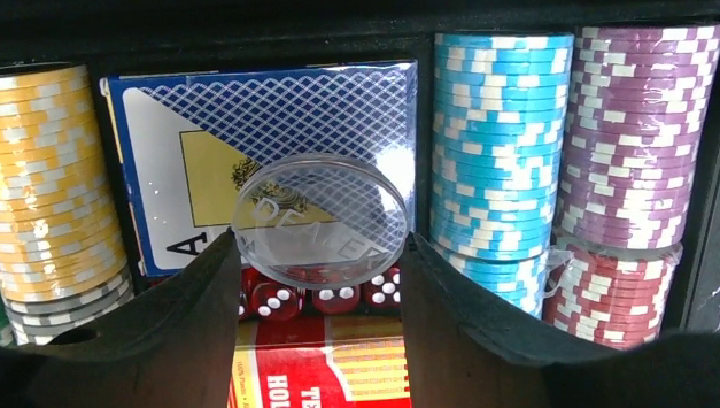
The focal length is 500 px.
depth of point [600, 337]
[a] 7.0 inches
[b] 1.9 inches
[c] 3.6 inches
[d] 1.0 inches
a
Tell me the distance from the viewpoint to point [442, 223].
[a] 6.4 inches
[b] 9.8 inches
a
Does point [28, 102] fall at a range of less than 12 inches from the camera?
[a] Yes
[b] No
a
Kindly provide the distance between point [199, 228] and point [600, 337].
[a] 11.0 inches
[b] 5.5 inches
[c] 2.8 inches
b
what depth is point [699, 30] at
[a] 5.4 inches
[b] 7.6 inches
a
